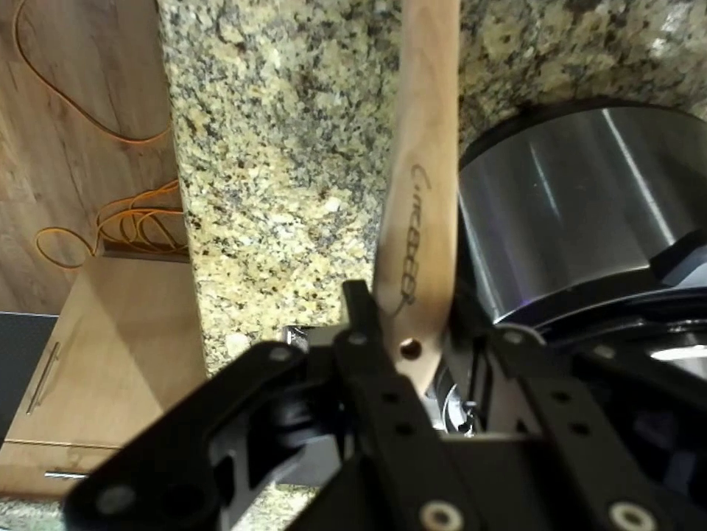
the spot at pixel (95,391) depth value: 132.2 centimetres
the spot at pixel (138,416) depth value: 129.1 centimetres
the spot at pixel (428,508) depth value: 7.1 centimetres
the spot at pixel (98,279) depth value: 159.4 centimetres
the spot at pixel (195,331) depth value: 149.2 centimetres
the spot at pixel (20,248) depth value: 175.6 centimetres
